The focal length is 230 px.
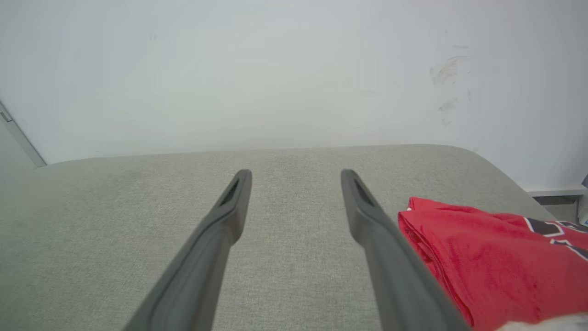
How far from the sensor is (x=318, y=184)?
359 mm

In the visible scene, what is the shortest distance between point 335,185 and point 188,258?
307 millimetres

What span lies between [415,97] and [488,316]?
0.533 metres

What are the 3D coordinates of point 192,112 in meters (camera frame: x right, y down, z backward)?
(-0.292, -0.147, -0.649)

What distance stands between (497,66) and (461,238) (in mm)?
552

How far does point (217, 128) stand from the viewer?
66.9cm

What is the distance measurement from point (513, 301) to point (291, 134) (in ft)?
1.827

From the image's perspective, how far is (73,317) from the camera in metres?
0.214

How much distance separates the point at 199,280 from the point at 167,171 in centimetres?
43.7

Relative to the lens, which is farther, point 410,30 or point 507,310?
point 410,30

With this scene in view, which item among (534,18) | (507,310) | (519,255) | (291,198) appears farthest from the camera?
(534,18)

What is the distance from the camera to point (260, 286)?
226 mm

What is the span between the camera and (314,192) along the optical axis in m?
0.341

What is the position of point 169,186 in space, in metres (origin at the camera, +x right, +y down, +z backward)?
(-0.214, 0.042, -0.387)

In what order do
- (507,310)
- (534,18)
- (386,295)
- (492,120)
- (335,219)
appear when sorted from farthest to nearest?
(492,120)
(534,18)
(335,219)
(507,310)
(386,295)

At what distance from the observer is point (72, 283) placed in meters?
0.244

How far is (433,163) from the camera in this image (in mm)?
402

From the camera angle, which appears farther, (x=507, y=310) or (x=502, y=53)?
(x=502, y=53)

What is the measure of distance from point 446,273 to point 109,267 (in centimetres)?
36.4

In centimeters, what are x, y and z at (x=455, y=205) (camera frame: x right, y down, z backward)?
(22.4, 5.9, -30.3)

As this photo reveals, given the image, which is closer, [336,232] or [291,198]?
[336,232]

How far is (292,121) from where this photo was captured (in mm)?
639

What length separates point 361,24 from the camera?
20.15 inches
